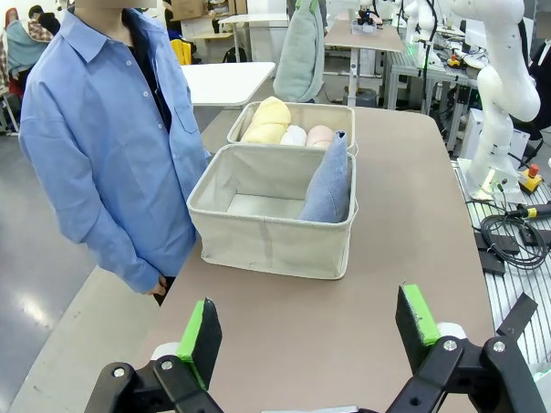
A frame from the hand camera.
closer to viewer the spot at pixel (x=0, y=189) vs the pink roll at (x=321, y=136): pink roll at (x=321, y=136)
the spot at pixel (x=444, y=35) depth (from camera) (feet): 9.1
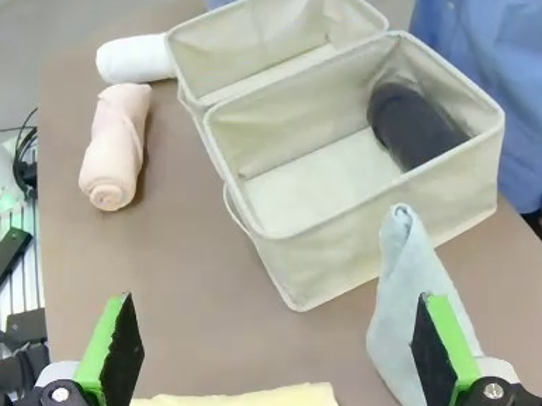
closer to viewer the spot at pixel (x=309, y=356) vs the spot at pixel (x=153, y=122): spot at pixel (x=309, y=356)
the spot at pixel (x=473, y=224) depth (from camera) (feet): 1.9
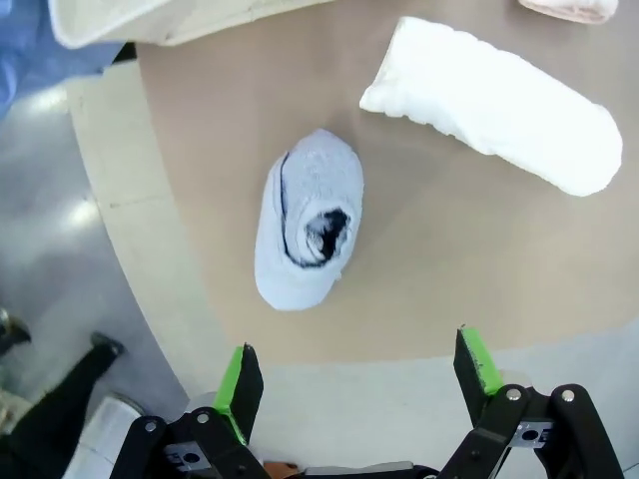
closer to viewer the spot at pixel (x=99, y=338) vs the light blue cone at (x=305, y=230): light blue cone at (x=305, y=230)
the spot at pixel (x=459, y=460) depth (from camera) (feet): 0.2
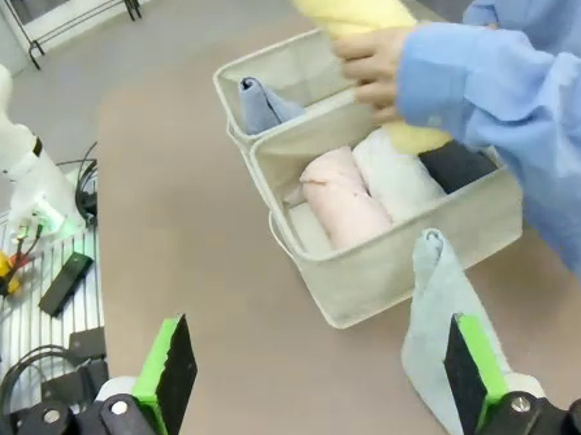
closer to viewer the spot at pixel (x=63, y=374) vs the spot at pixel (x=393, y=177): spot at pixel (x=393, y=177)
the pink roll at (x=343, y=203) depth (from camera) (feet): 1.9
